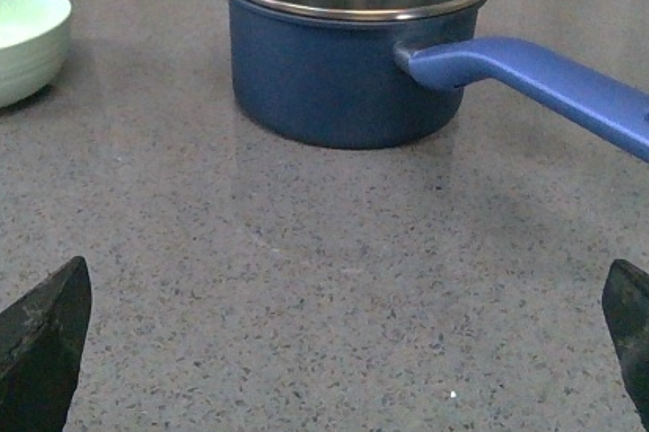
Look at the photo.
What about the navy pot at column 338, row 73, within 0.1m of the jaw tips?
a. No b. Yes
a. No

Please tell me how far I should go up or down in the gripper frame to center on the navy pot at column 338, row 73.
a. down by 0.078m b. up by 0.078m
a. down by 0.078m

